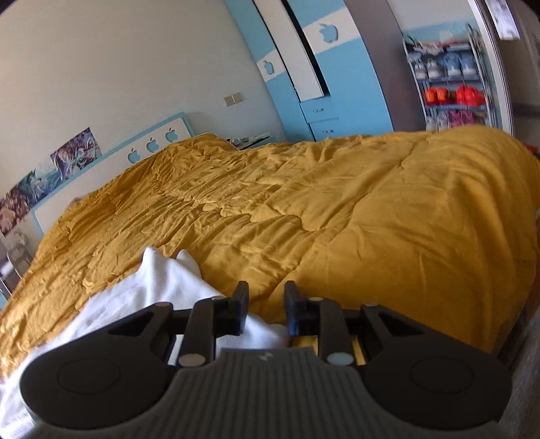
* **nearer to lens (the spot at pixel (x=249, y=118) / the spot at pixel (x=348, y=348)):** the spot at pixel (x=348, y=348)
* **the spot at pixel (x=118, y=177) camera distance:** 1.44 m
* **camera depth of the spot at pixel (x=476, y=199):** 0.13 m
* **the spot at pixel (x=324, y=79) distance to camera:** 1.56 m
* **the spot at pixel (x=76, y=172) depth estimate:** 1.53 m
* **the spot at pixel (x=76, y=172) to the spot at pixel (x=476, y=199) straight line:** 2.20 m
